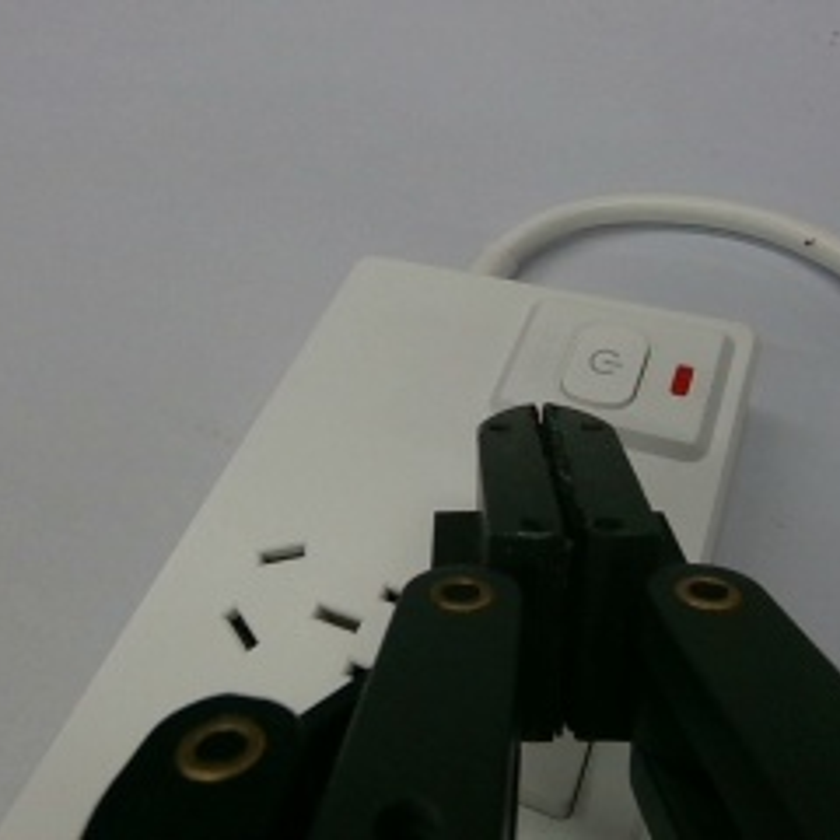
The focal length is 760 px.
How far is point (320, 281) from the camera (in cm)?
19.9
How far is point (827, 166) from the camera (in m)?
0.197
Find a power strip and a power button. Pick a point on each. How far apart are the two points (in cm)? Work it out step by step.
Power strip: at (442, 344), depth ~ 14.8 cm
Power button: at (607, 358), depth ~ 13.8 cm
Offset in the image plane ~ 3.0 cm
Depth offset = 14.8 - 13.8 = 1.0 cm
Total distance = sqrt(offset in the image plane**2 + depth offset**2) = sqrt(3.0**2 + 1.0**2) = 3.2 cm
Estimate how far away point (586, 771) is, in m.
0.097
